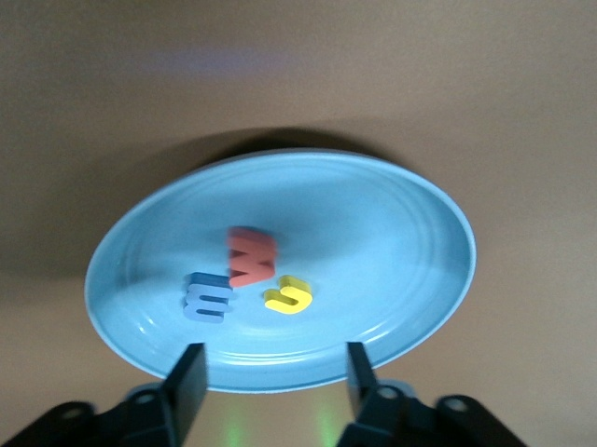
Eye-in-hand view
### left or right to line up w/ the sky blue plate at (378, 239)?
Right.

### left or right to line up w/ the small blue lower-case letter?
Left.

